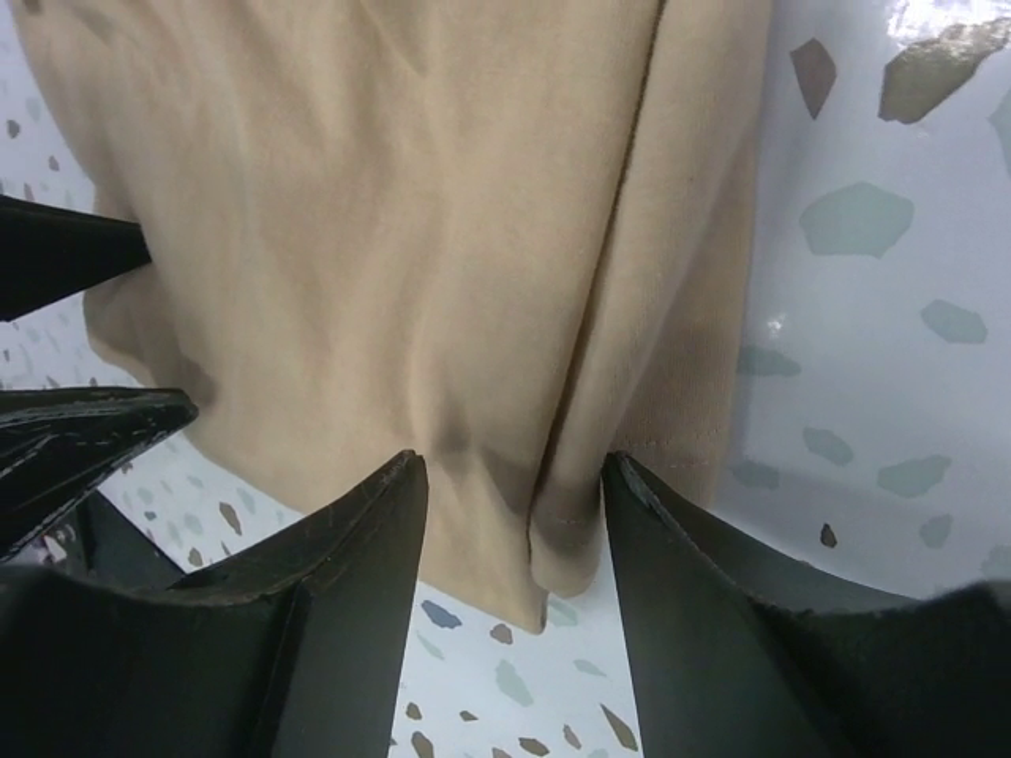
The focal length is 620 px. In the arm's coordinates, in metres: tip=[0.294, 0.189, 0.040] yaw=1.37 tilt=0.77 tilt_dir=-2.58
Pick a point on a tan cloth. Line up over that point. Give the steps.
Tan cloth: pixel (444, 225)
Spot straight below the gripper: (517, 459)
Error right in the picture ≈ -0.026 m
Error up in the picture ≈ 0.054 m
Picture right, in the arm's axes = (cos(yaw), sin(yaw)) = (cos(1.37), sin(1.37)) = (0.199, 0.980)
Picture up, in the arm's axes = (-sin(yaw), cos(yaw)) = (-0.980, 0.199)
Move = error right × picture right + error up × picture up = -0.026 × (0.199, 0.980) + 0.054 × (-0.980, 0.199) = (-0.058, -0.015) m
Goal = tip + move = (0.294, 0.189) + (-0.058, -0.015) = (0.236, 0.174) m
Length of the move = √((-0.058)² + (-0.015)²) = 0.060 m
Lined up already (within 0.02 m)? 0.060 ≥ 0.02, so no
